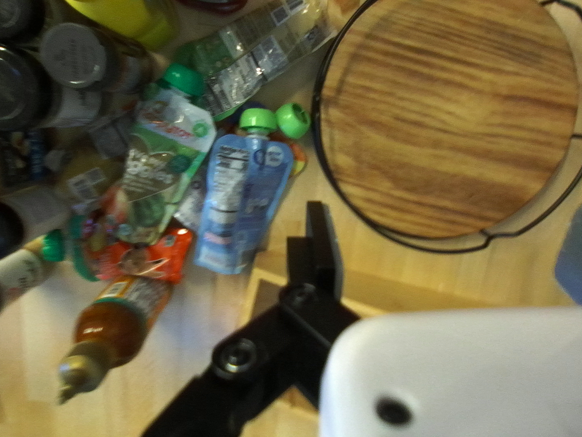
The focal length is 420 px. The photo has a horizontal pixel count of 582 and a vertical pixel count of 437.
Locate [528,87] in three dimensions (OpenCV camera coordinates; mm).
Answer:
(207, -115, 377)

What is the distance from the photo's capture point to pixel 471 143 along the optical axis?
39.6 cm

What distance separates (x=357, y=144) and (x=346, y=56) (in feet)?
0.258

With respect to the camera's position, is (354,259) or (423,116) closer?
(423,116)

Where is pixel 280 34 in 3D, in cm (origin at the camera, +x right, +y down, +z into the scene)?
(-0.9, -15.7, 35.8)

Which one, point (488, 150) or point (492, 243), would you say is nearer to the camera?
point (488, 150)

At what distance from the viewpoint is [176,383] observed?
528 mm

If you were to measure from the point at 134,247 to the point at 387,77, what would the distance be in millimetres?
282

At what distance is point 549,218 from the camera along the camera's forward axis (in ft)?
1.402

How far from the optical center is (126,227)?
38.4 centimetres

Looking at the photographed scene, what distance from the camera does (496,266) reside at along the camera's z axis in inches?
17.51

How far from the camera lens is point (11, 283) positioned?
0.381 m

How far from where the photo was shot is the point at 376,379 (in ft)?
0.258

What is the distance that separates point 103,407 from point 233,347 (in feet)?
1.751

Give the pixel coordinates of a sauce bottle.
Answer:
[111,328]

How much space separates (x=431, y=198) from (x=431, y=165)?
3.2 centimetres

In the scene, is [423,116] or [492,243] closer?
[423,116]

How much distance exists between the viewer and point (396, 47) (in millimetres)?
369
